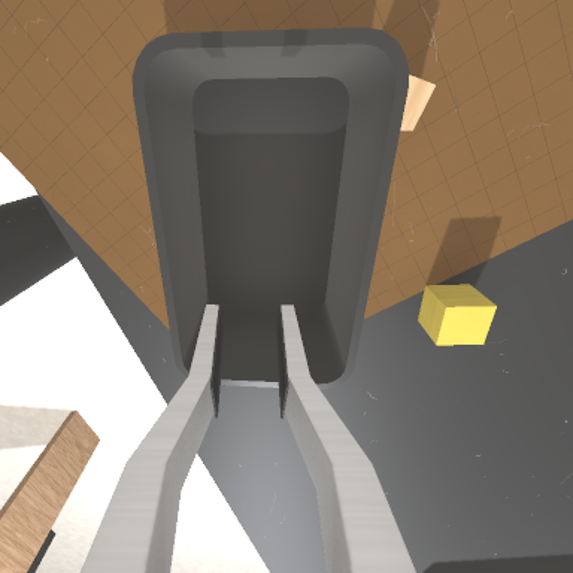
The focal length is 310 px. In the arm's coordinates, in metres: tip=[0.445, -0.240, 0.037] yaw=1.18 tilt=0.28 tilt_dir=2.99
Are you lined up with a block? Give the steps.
Block: pixel (455, 314)
Where the gripper would land: (261, 231)
Offset right in the image ≈ 0.136 m
Offset up in the image ≈ -0.046 m
Image right, in the arm's axes = (cos(yaw), sin(yaw)) = (cos(1.18), sin(1.18)) = (0.381, 0.925)
Image up, in the arm's axes = (-sin(yaw), cos(yaw)) = (-0.925, 0.381)
Move = offset right × image right + offset up × image up = 0.136 × (0.381, 0.925) + (-0.046) × (-0.925, 0.381) = (0.094, 0.108) m
New position = tip + move = (0.445, -0.240) + (0.094, 0.108) = (0.539, -0.132) m
Length of the move = √(0.094² + 0.108²) = 0.143 m
Lined up (within 0.02 m)? 0.143 ≥ 0.02, so no
